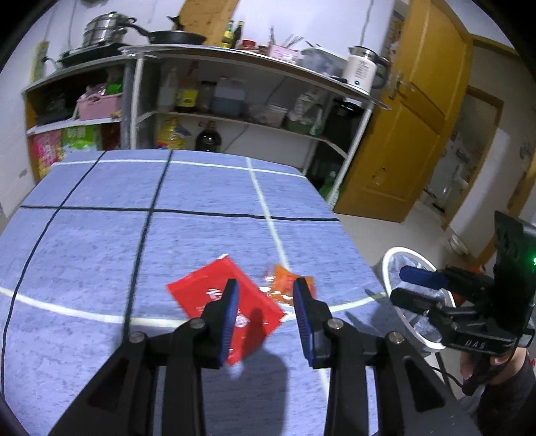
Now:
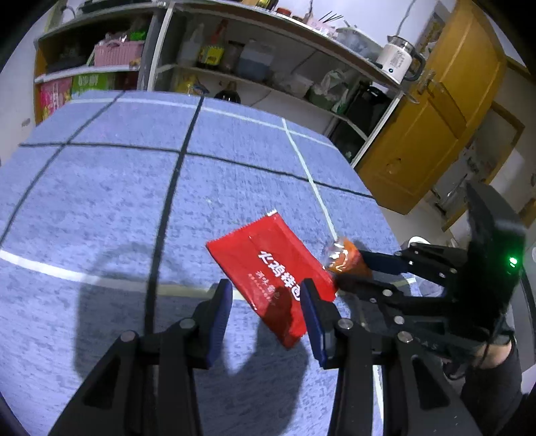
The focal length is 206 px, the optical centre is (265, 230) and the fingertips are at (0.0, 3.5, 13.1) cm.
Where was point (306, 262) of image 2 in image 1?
[253, 294]
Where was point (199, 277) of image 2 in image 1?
[161, 311]
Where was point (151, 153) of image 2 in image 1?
[126, 213]
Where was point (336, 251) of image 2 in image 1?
[267, 284]
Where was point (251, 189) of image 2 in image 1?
[207, 235]
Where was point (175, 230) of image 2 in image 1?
[143, 277]
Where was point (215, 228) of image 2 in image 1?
[174, 273]
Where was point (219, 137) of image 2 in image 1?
[184, 189]
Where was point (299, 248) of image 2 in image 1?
[246, 283]
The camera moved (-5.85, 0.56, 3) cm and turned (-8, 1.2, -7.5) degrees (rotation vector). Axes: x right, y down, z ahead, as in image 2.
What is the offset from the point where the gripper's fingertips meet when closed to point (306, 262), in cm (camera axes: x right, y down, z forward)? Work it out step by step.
In image 1: (253, 294)
Lens distortion: small
With the camera's turn undone = (253, 294) rotated by (8, -1.2, 7.5) degrees = (243, 261)
Shift in x = 243 - 306 = -63 px
Pixels from centre = 243 - 265 = -22 px
Depth = (focal length * move right - pixels from centre * move ahead) / shift = (206 * (-5.85) - (-22) * 3) / (-63) = (-1205.1 - (-66)) / (-63) = -1139.1 / (-63) = 18.1 cm
Right of the camera: about 3.8 cm
Down from the camera: about 2.9 cm
From the fingertips = (right, down, depth) - fingertips = (3.8, 2.9, 18.1) - (0.0, 3.5, 13.1) = (3.8, -0.6, 5.0) cm
If I closed now, would that point be between the fingertips? no
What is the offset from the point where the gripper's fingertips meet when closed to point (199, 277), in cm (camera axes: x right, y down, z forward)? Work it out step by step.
In image 1: (161, 311)
Lens distortion: too large to triangulate
Depth by eye: about 13.0 cm
Right of the camera: about -4.3 cm
Down from the camera: about 3.1 cm
From the fingertips = (right, down, depth) - fingertips = (-4.3, 3.1, 13.0) - (0.0, 3.5, 13.1) = (-4.3, -0.4, -0.1) cm
If I closed now, would that point be between the fingertips? maybe
